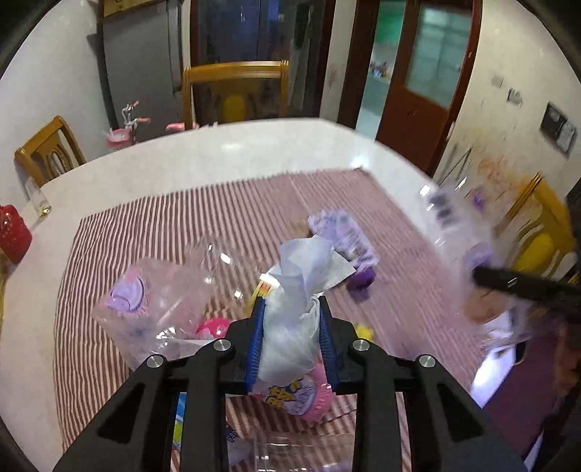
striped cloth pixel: x=182, y=225
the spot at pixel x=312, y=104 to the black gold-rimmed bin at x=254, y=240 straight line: black gold-rimmed bin not found
